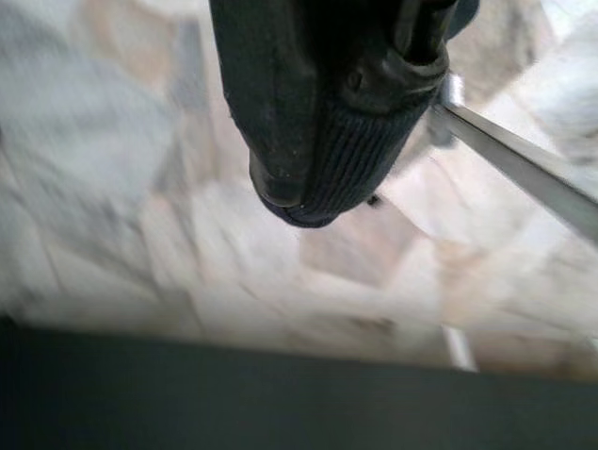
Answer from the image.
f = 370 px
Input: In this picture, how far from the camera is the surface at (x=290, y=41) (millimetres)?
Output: 72
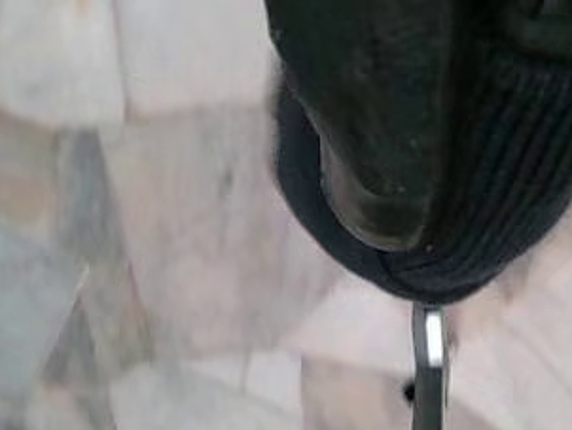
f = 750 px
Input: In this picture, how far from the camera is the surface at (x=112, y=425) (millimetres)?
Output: 1052
